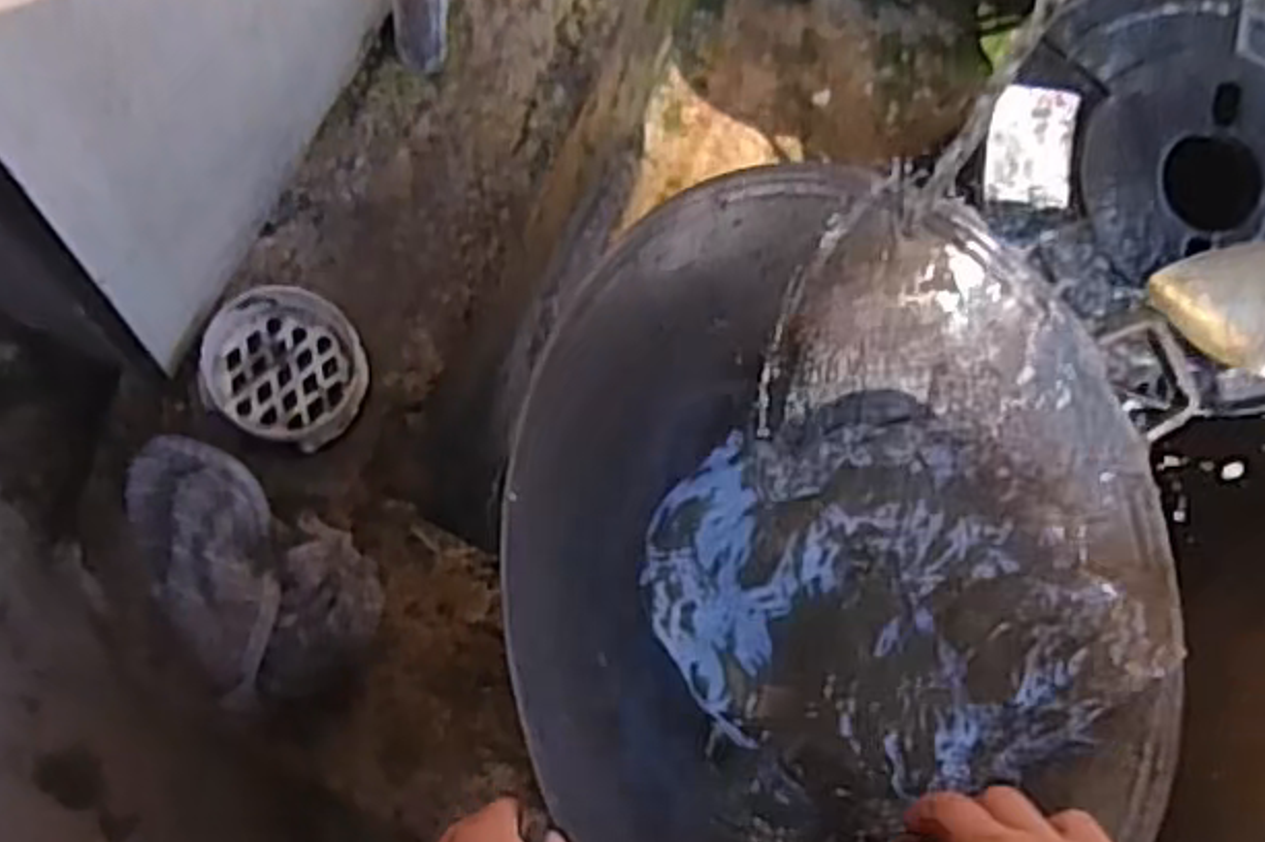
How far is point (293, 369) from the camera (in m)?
0.543
